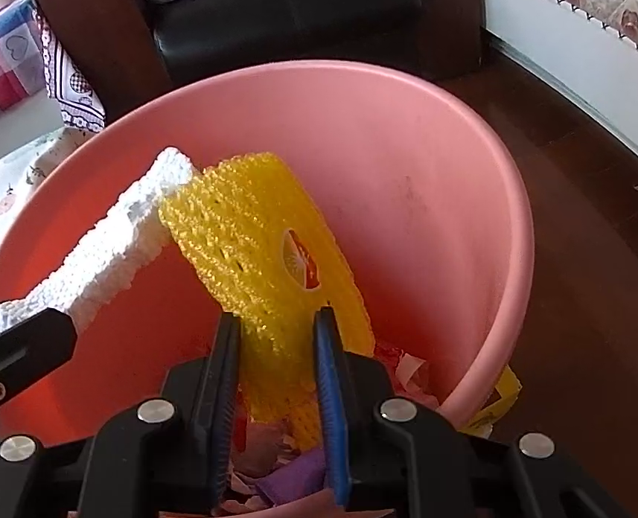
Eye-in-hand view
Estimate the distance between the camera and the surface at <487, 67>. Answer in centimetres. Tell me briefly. It's 105.0 cm away.
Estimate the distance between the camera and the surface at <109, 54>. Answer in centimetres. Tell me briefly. It's 76.5 cm away.
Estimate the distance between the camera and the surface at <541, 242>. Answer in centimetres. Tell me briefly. It's 72.8 cm away.
